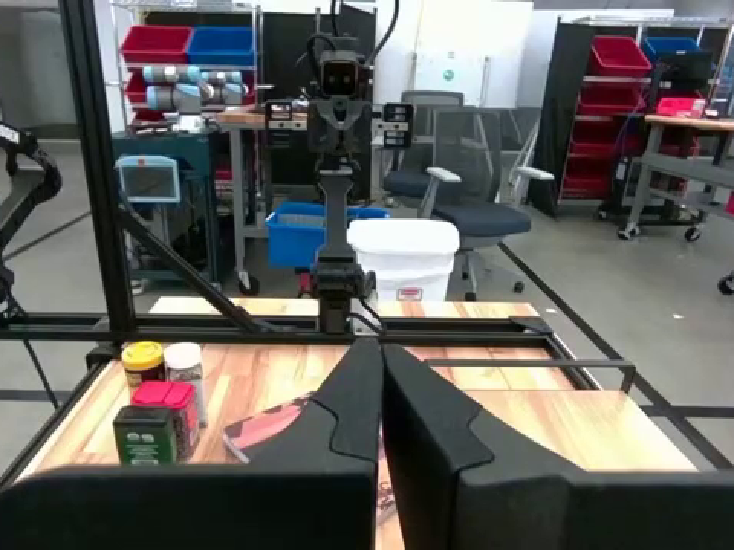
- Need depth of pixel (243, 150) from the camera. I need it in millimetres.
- ~2486 millimetres.
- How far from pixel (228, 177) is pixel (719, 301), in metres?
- ~2.849 metres.
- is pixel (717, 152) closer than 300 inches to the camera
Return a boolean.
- True
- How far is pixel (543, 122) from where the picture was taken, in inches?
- ~169.8 inches.
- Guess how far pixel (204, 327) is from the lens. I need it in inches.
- ~33.2 inches.
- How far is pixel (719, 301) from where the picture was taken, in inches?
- ~115.2 inches.
